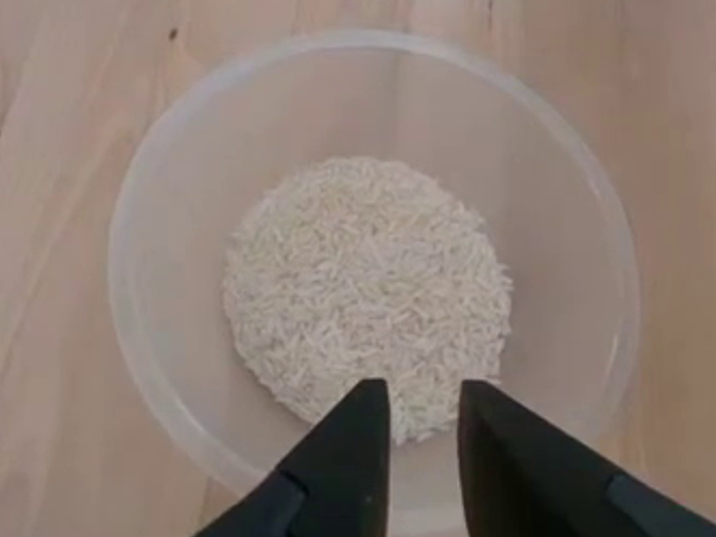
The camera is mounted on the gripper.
Question: Where along the depth axis is point x=231, y=369, counting from the camera?
Answer: approximately 22.0cm

Question: how far is point x=244, y=328 from point x=419, y=100 in real life
Answer: approximately 9.9cm

Question: What's the as-the-crow-flies distance from point x=384, y=72 to point x=37, y=453?
Answer: approximately 16.6cm

Question: Tell me the distance from the camera to point x=223, y=100.
Answer: approximately 21.8cm

Question: How much is the distance from point x=231, y=369 to point x=223, y=100?
Answer: approximately 8.4cm

Question: Could you estimate how far point x=339, y=35 is from the camera?
Answer: approximately 23.4cm

Question: Which is the more faraway one, point x=37, y=453 or point x=419, y=100?
Answer: point x=419, y=100

